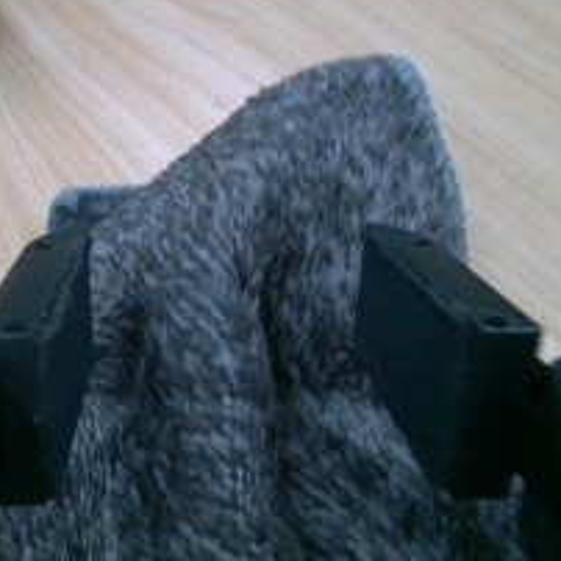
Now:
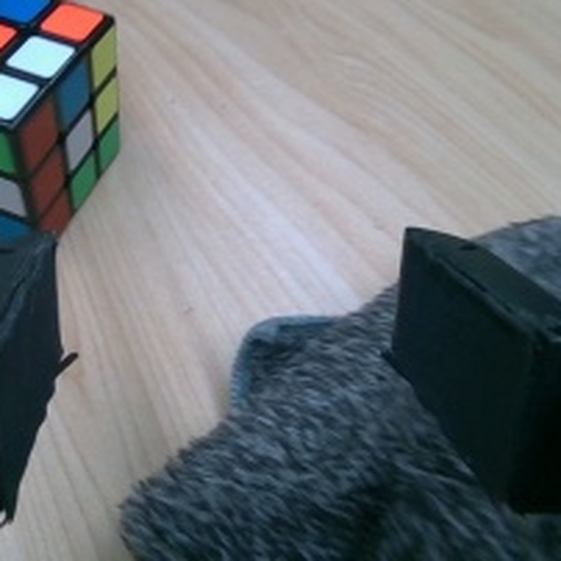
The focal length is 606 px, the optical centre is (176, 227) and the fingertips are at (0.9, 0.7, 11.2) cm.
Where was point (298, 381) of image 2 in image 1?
[95, 235]
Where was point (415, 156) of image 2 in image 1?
[260, 37]
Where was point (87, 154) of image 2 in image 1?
out of view
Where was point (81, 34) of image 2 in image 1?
out of view
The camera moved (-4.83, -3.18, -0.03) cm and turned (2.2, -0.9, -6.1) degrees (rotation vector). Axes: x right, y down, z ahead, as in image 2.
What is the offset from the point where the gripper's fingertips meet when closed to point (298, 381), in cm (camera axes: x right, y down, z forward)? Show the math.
In image 1: (95, 235)
Lens distortion: small
Corrected for the turn = (95, 235) rotated by (-2.2, 0.9, 6.1) degrees = (103, 250)
Parallax in x = 103 - 298 = -195 px
Pixels from centre = 103 - 176 = -73 px
Depth = (focal length * move right - pixels from centre * move ahead) / parallax = (606 * (-4.83) - (-73) * (-0.03)) / (-195) = (-2926.98 - 2.19) / (-195) = -2929.17 / (-195) = 15.0 cm
Right of the camera = (x - centre x) * depth / focal length = (298 - 176) * 15.0 / 606 = 3.0 cm
Down from the camera = (y - centre y) * depth / focal length = (381 - 227) * 15.0 / 606 = 3.8 cm
From the fingertips = (right, down, depth) - fingertips = (3.0, 3.8, 15.0) - (0.9, 0.7, 11.2) = (2.1, 3.1, 3.8) cm
Is that point where the fingertips would close? no
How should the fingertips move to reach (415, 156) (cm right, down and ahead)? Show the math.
In image 1: (260, 37)
Lens distortion: small
Corrected for the turn = (260, 37) rotated by (-2.2, 0.9, 6.1) degrees = (287, 72)
Parallax in x = 287 - 415 = -128 px
Pixels from centre = 287 - 176 = 111 px
Depth = (focal length * move right - pixels from centre * move ahead) / parallax = (606 * (-4.83) - 111 * (-0.03)) / (-128) = (-2926.98 - (-3.33)) / (-128) = -2923.65 / (-128) = 22.8 cm
Right of the camera = (x - centre x) * depth / focal length = (415 - 176) * 22.8 / 606 = 9.0 cm
Down from the camera = (y - centre y) * depth / focal length = (156 - 227) * 22.8 / 606 = -2.7 cm
From the fingertips = (right, down, depth) - fingertips = (9.0, -2.7, 22.8) - (0.9, 0.7, 11.2) = (8.1, -3.4, 11.6) cm
Is that point where the fingertips would close? no
